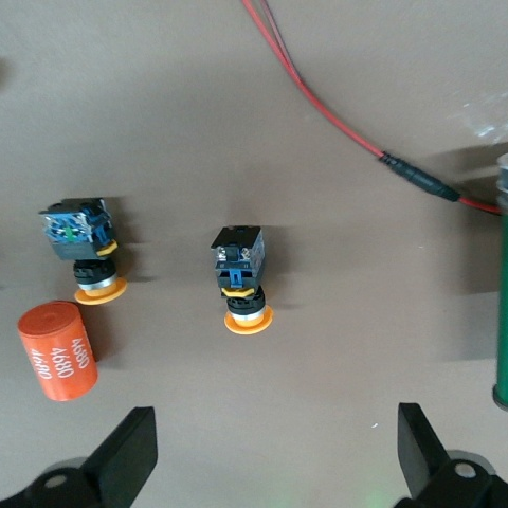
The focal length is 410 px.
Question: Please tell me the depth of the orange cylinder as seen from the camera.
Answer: Around 33.7 centimetres

